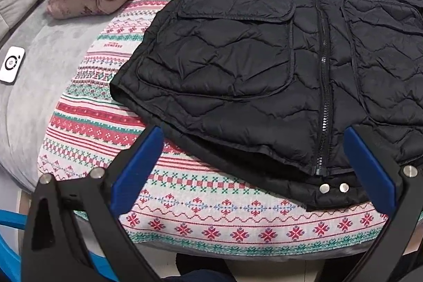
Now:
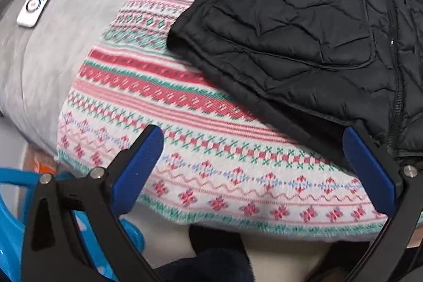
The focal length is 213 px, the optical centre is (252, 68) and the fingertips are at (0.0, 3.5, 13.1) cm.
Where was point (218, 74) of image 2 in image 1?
[149, 116]
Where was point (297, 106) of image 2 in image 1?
[209, 138]
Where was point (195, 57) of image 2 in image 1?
[132, 103]
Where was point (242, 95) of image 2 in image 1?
[168, 132]
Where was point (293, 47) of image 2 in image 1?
[208, 85]
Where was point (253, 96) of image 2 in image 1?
[176, 132]
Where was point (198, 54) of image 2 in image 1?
[134, 101]
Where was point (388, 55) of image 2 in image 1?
[314, 75]
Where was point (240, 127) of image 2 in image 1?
[170, 160]
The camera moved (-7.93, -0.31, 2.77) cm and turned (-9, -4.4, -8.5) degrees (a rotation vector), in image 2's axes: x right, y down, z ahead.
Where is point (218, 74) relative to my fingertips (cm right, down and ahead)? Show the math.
Same point in image 1: (149, 116)
Lens distortion: too large to triangulate
Depth ≈ 22.9 cm
Right of the camera = (x − centre x) × depth ÷ focal length = (218 − 252) × 22.9 ÷ 213 = -3.7 cm
Down from the camera = (y − centre y) × depth ÷ focal length = (74 − 68) × 22.9 ÷ 213 = 0.6 cm
From the fingertips = (right, down, depth) − fingertips = (-3.7, 0.6, 22.9) − (0.0, 3.5, 13.1) = (-3.7, -2.9, 9.8) cm
Between the fingers? no
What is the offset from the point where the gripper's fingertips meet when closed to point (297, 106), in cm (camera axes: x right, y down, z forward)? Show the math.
Same point in image 1: (209, 138)
Lens distortion: small
Without the rotation = (209, 138) rotated by (9, 4.4, 8.5) degrees = (220, 96)
Shift in x = 220 − 297 = -77 px
Pixels from centre = 220 − 252 = -32 px
Depth = (focal length × move right − pixels from centre × move ahead) ÷ shift = (213 × (-7.93) − (-32) × 2.77) ÷ (-77) = (-1689.09 − (-88.64)) ÷ (-77) = -1600.45 ÷ (-77) = 20.8 cm
Right of the camera = (x − centre x) × depth ÷ focal length = (297 − 252) × 20.8 ÷ 213 = 4.4 cm
Down from the camera = (y − centre y) × depth ÷ focal length = (106 − 68) × 20.8 ÷ 213 = 3.7 cm
From the fingertips = (right, down, depth) − fingertips = (4.4, 3.7, 20.8) − (0.0, 3.5, 13.1) = (4.4, 0.2, 7.7) cm
Between the fingers? no
